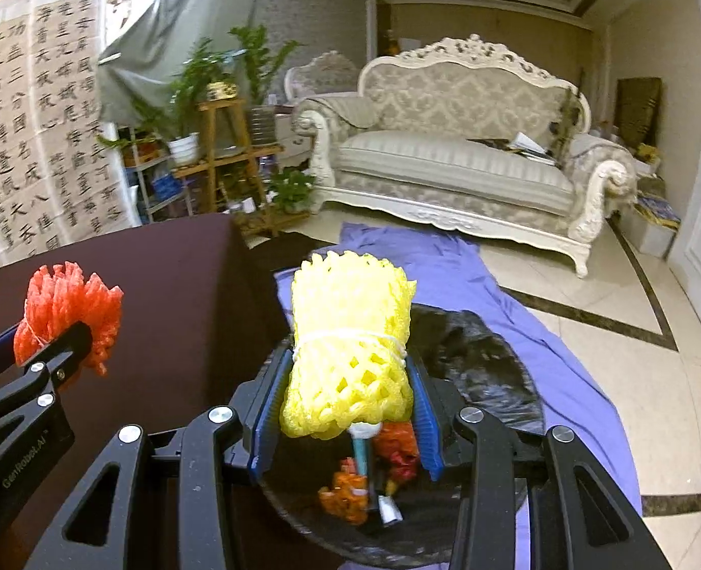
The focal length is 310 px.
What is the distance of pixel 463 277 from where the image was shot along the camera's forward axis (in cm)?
131.4

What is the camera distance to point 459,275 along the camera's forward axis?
132.2cm

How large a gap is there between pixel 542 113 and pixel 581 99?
0.33 m

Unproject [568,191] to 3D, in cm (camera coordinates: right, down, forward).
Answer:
(99.4, -42.1, 113.4)

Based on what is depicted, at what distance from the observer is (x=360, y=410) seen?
84mm

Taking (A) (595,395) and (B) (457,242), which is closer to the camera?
(A) (595,395)

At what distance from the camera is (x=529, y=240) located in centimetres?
137.0

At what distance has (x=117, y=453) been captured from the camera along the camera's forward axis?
5.3cm

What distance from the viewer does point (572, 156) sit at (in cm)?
120.4

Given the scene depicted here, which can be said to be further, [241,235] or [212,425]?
[241,235]

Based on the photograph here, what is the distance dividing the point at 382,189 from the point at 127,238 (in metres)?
1.40

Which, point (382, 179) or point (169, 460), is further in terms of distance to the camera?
point (382, 179)

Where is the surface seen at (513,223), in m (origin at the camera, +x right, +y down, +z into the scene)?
(0.797, -0.298, 1.371)

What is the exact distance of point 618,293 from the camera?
3.948 feet

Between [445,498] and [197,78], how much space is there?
5.326ft

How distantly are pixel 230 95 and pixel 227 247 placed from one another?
1.23 meters

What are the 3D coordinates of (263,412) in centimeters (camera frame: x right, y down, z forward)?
(-2.4, 3.6, 8.0)

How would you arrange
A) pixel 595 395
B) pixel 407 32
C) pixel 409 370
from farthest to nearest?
pixel 407 32 > pixel 595 395 > pixel 409 370

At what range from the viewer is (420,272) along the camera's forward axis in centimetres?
135.3

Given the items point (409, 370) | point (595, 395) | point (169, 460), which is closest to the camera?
point (169, 460)

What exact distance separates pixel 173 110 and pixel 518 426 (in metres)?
1.59

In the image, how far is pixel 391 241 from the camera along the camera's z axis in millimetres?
1565

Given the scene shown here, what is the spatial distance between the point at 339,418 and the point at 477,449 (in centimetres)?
3.9
